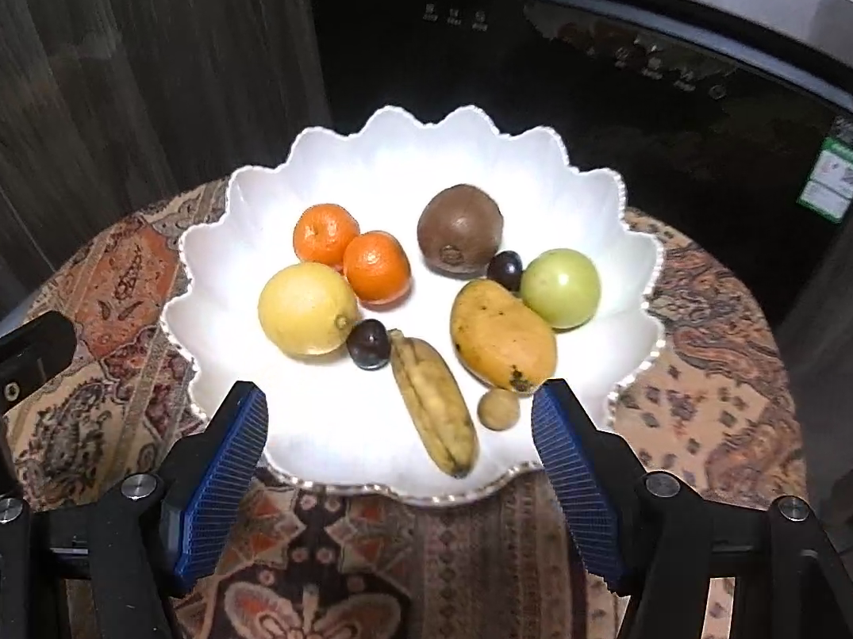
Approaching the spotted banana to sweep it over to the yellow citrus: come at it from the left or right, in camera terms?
right
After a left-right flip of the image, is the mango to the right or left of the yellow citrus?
left
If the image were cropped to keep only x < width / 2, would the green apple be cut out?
yes
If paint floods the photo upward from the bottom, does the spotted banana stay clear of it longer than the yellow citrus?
no
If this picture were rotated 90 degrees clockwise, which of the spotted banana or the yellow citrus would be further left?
the spotted banana
